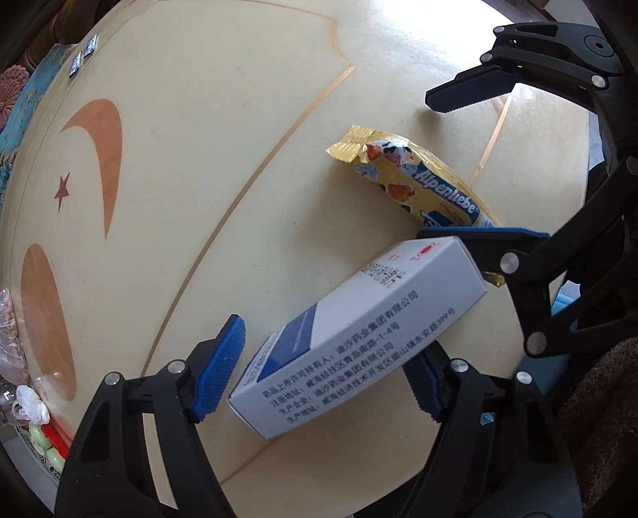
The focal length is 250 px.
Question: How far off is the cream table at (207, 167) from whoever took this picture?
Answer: 5 inches

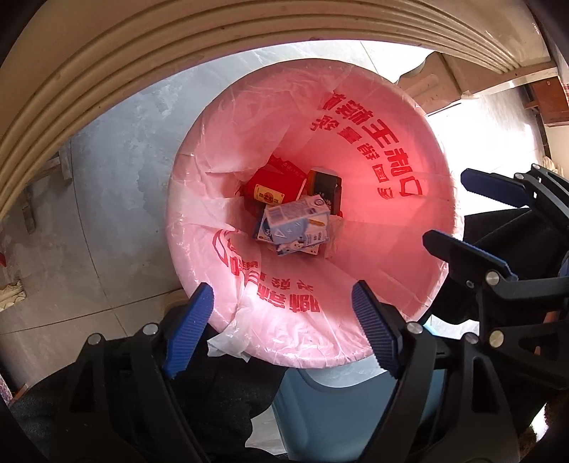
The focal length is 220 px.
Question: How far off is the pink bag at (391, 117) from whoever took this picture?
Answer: 7 inches

